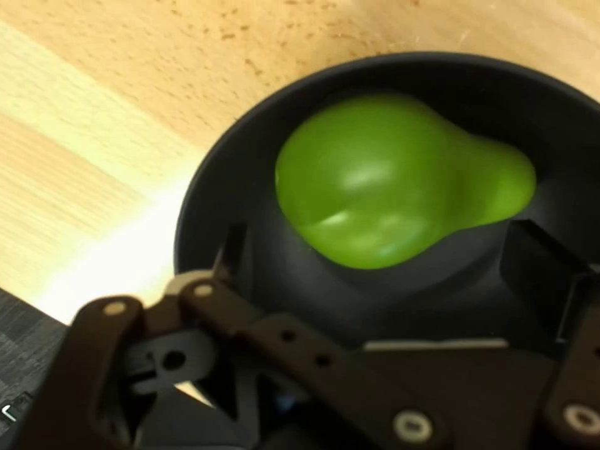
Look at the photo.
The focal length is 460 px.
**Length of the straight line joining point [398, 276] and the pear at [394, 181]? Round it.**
approx 11 centimetres

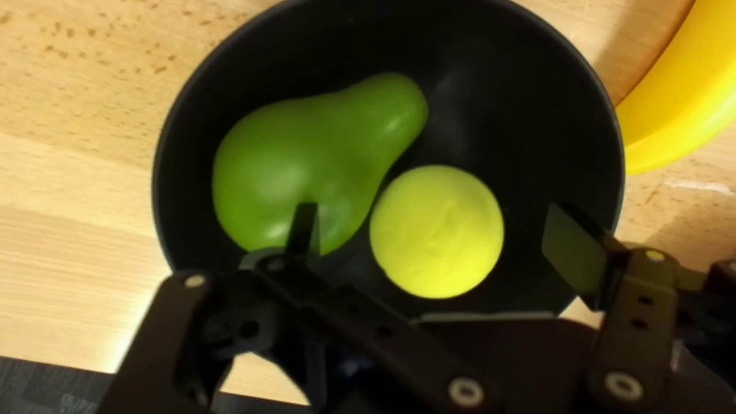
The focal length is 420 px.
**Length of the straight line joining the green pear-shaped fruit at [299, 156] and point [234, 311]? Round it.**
approx 6 centimetres

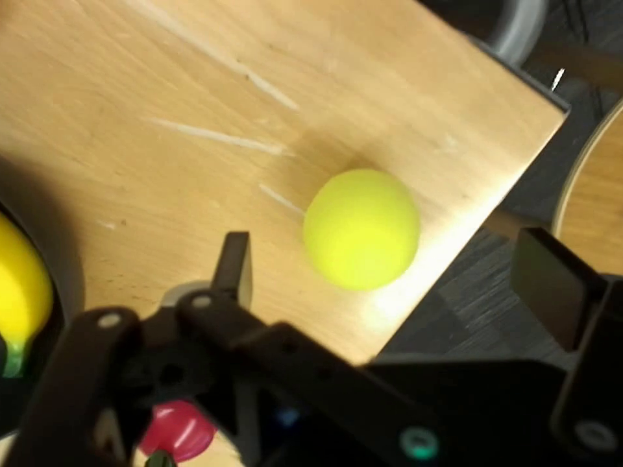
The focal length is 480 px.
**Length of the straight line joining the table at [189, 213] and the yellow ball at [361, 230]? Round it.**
approx 11 centimetres

